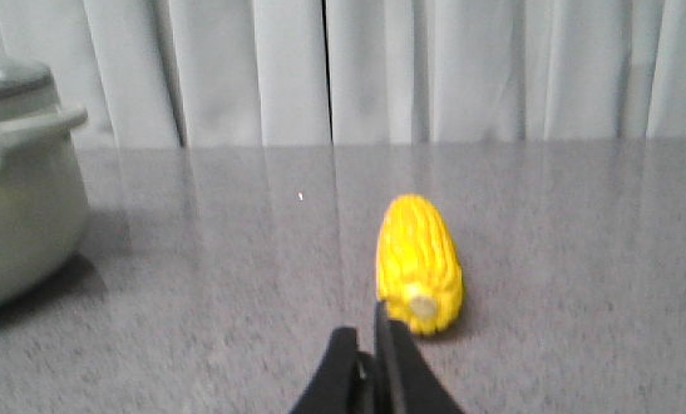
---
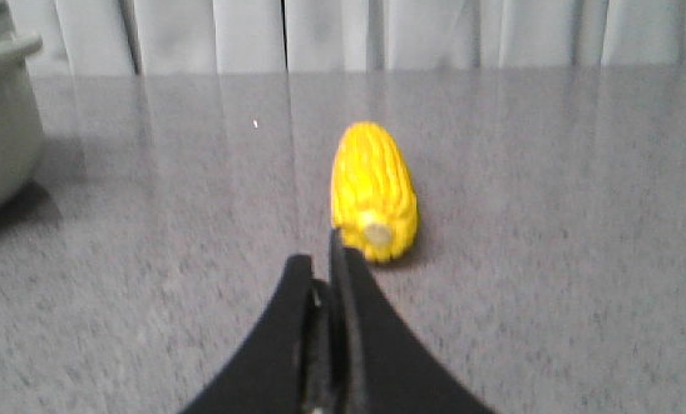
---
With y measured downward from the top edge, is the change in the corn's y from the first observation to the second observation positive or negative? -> Negative.
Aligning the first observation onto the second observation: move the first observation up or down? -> Up.
